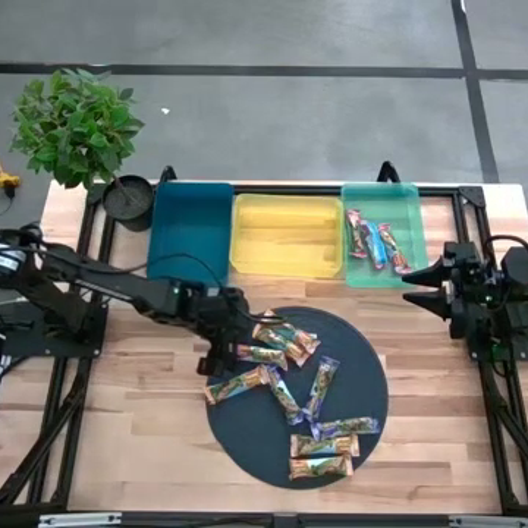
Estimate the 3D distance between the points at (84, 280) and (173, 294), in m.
0.144
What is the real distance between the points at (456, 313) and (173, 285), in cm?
45.5
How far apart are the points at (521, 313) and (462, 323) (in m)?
0.253
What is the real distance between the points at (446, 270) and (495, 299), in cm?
9.4
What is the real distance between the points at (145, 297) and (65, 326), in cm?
24.9
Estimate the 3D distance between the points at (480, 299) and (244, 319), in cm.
39.7
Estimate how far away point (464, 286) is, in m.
0.756
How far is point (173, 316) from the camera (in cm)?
76.8
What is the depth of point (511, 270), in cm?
68.3
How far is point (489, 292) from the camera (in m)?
0.757
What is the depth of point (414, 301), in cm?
79.8
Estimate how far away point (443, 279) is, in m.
0.831
